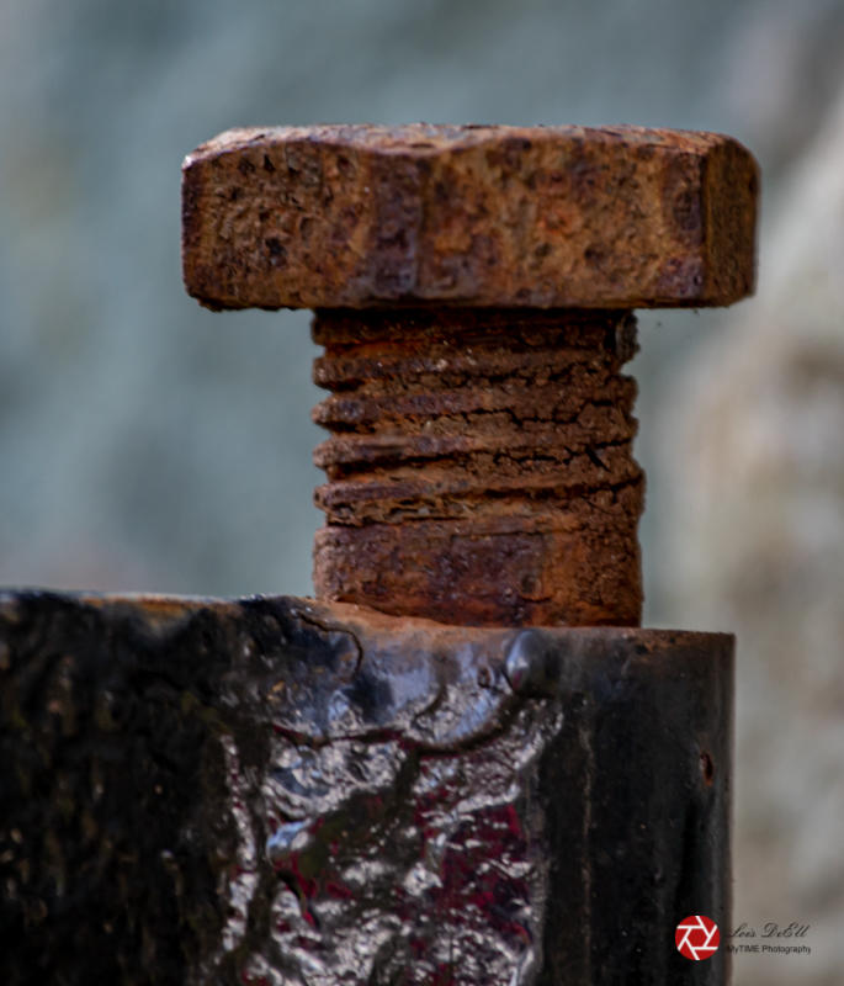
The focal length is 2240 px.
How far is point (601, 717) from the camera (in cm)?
10.3
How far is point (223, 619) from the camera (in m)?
0.102
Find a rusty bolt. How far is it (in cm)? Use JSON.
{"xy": [473, 342], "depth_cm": 10.9}
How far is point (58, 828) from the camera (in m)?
0.097
